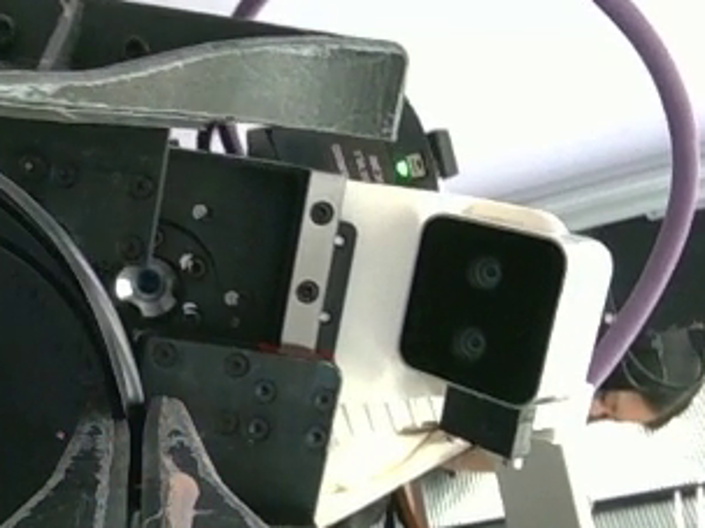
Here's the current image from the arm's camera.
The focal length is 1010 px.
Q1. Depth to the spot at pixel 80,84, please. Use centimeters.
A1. Around 17.6 centimeters

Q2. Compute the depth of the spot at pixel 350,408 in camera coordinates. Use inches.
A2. Around 10.4 inches

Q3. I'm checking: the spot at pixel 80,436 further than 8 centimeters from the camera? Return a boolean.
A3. True

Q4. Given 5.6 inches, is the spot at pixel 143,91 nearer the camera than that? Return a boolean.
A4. False

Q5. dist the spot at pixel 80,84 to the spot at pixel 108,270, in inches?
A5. Around 2.7 inches

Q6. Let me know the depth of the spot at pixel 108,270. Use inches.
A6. Around 9.2 inches

